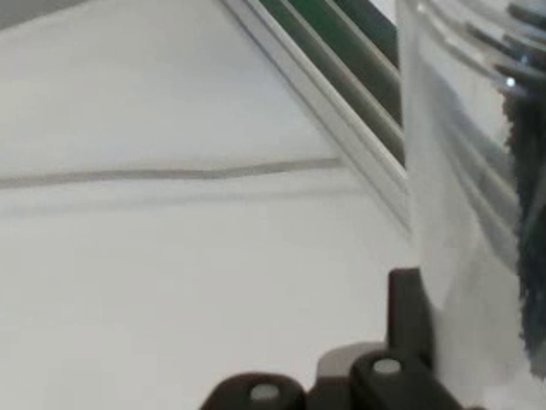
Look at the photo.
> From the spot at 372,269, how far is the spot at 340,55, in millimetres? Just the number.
156
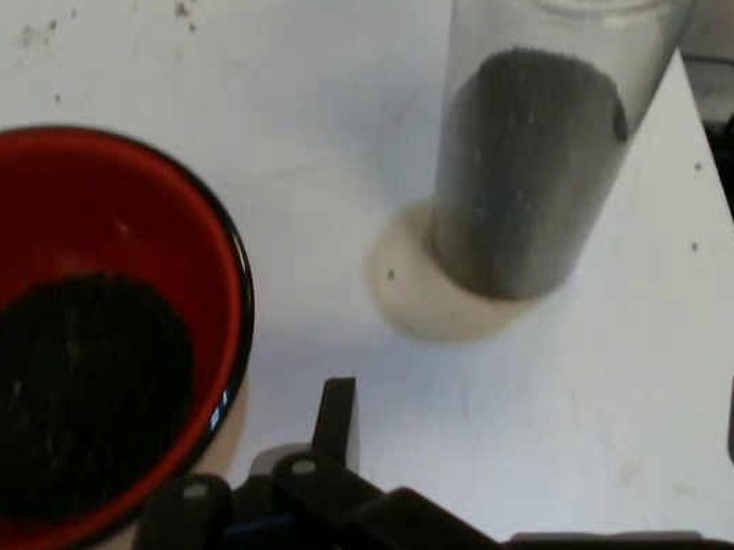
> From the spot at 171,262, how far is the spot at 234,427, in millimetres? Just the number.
71
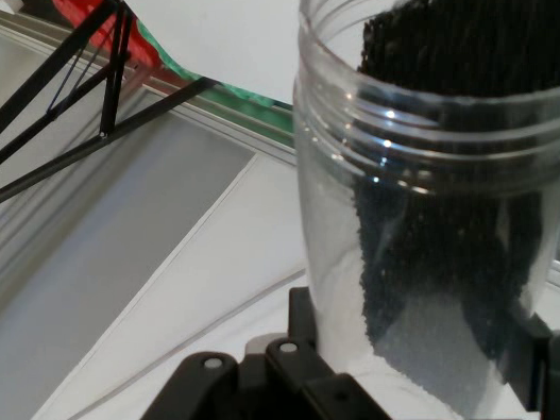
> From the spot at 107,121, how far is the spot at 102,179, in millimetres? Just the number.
314
